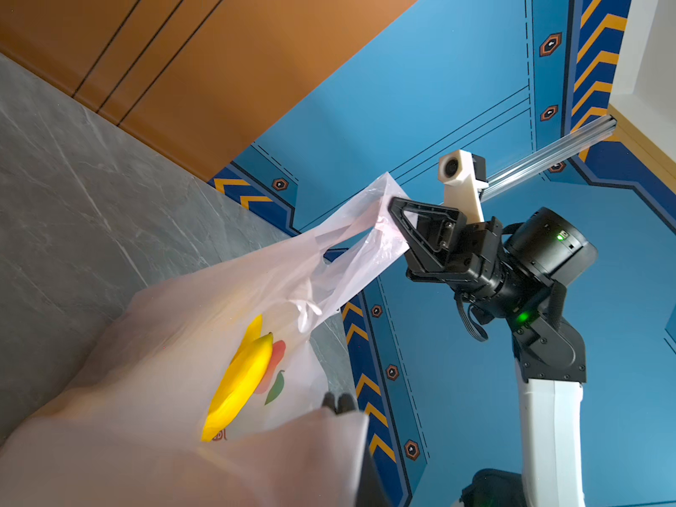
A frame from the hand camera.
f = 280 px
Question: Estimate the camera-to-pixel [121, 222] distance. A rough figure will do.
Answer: 48 centimeters

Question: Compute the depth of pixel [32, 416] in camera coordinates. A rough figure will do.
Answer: 31 centimeters

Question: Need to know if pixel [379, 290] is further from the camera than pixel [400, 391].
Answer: yes

